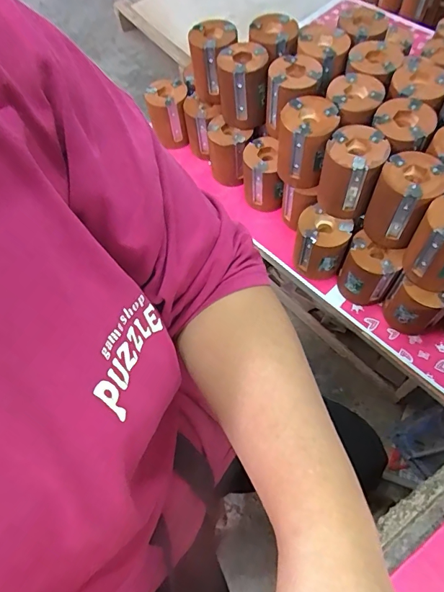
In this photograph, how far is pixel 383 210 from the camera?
0.54 meters

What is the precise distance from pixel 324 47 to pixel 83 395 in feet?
2.14

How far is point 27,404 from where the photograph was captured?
17.5 cm

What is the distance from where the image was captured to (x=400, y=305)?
600 millimetres

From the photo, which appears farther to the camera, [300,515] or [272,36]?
[272,36]

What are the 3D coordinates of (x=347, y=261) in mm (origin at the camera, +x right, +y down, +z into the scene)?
(182, -51, 597)

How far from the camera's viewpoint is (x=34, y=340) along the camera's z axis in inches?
6.81

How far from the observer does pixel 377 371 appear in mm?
1026

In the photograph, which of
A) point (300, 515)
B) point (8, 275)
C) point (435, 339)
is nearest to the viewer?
point (8, 275)

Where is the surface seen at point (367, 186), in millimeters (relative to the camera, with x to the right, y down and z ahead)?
(193, -146, 548)

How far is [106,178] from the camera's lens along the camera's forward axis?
195 mm

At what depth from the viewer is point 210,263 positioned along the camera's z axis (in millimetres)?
264

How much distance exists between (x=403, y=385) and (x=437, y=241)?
0.58 m

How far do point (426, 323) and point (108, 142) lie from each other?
52.9 centimetres

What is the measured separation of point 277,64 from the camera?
24.15 inches

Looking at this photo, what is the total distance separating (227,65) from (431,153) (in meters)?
0.33

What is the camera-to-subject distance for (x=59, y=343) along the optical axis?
0.18m

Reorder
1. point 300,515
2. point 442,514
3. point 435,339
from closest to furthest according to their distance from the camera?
point 300,515
point 442,514
point 435,339

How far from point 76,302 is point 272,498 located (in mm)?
132

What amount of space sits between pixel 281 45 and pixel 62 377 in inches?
26.21

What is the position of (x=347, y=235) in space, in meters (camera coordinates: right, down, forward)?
(0.180, -0.086, 0.591)

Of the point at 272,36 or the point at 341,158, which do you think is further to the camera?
the point at 272,36
